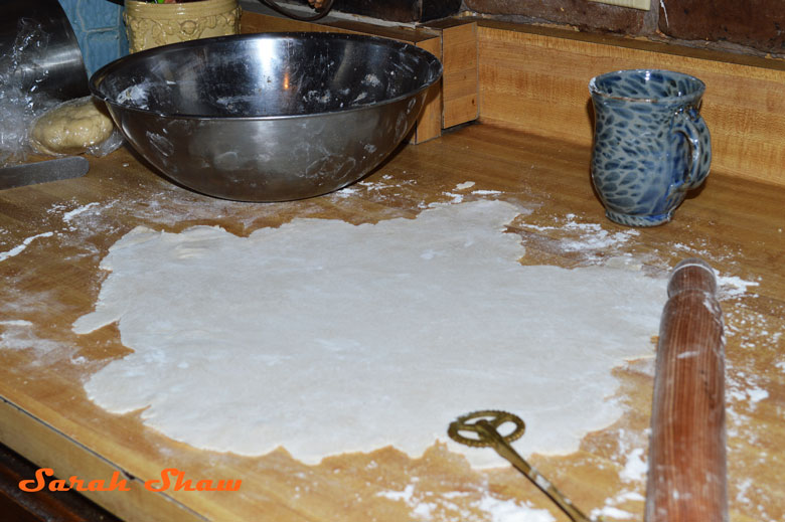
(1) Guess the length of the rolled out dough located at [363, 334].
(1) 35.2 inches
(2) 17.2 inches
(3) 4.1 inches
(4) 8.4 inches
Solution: 2
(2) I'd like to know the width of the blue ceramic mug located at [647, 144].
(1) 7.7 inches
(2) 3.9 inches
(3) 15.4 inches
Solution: 2
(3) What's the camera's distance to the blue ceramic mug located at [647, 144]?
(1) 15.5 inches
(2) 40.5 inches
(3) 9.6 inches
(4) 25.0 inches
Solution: 2
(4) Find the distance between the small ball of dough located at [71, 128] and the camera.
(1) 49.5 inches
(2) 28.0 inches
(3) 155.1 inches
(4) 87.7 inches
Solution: 1
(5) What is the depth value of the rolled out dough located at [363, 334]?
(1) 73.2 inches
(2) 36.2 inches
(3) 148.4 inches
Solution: 2
